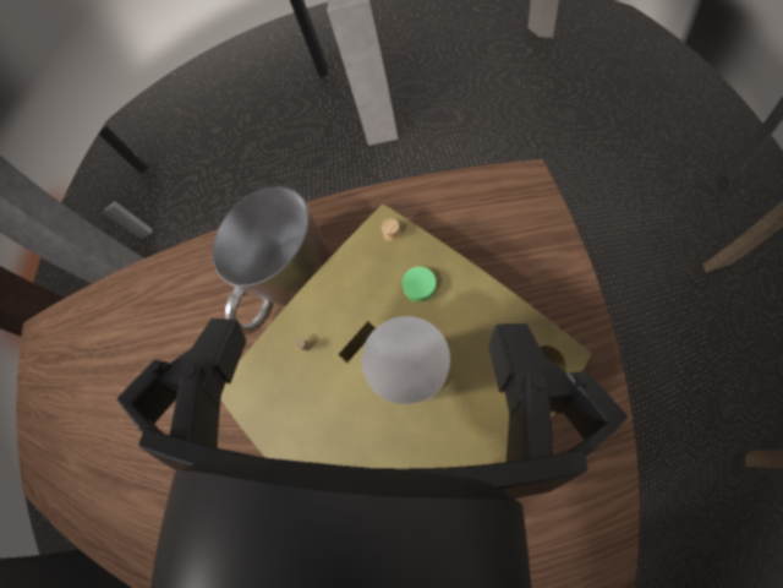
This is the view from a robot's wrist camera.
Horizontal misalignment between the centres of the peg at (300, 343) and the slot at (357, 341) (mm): 37
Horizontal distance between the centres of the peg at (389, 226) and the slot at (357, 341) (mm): 84
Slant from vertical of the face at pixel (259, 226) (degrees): 7
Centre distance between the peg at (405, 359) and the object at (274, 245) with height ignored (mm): 161
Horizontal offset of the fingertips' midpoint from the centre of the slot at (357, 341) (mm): 33
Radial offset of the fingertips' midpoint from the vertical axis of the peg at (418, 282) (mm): 56
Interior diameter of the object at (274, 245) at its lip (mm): 90
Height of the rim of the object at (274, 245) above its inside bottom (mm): 72
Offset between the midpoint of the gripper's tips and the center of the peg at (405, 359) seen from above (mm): 11
